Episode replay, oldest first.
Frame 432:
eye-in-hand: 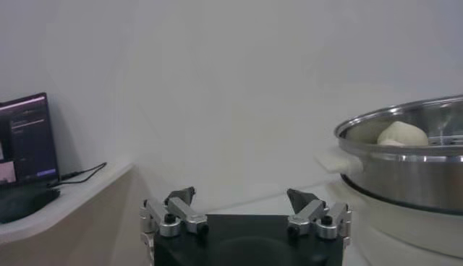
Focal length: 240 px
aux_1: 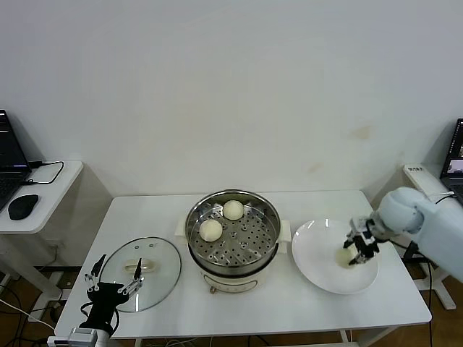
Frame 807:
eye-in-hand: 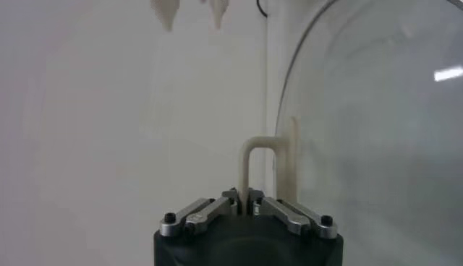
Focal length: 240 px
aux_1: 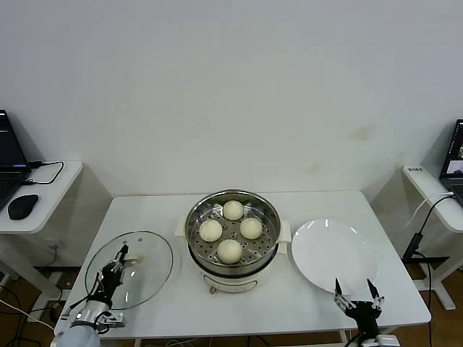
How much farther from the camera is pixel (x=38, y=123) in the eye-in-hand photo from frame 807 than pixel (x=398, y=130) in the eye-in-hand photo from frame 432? 5.0 inches.
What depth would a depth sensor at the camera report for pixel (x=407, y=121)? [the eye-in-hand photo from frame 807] 6.4 inches.
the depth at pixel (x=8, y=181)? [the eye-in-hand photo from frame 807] 21.5 inches.
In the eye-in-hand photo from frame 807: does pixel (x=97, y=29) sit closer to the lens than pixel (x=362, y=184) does Nope.
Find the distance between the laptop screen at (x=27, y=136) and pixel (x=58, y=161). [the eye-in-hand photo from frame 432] 4.1 inches.
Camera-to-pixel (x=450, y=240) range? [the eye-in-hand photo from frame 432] 10.1 inches.
